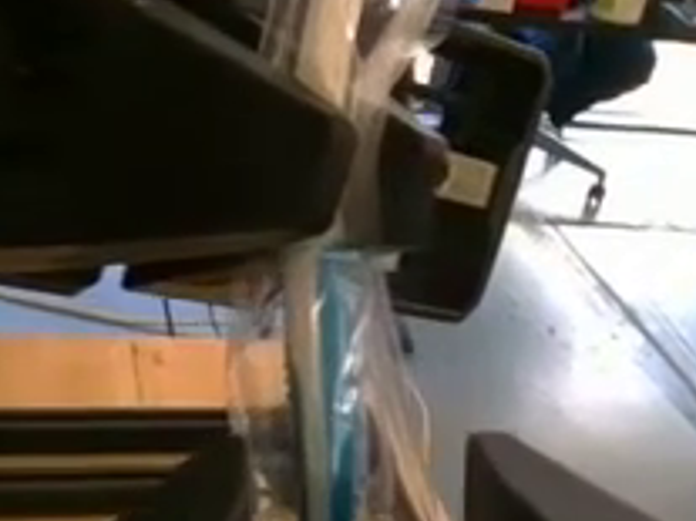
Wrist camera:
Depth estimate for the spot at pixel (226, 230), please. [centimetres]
Approximately 12.1 centimetres.

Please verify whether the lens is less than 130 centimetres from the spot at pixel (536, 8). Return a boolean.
False

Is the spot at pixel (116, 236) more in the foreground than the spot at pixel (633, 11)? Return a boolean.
True

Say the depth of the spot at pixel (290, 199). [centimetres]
Approximately 11.7 centimetres.

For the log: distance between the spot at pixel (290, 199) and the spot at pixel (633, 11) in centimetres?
Approximately 229.7 centimetres.

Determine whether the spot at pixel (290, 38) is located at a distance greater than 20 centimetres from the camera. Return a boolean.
False

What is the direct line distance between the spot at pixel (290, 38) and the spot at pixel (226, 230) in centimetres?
Approximately 2.2 centimetres.

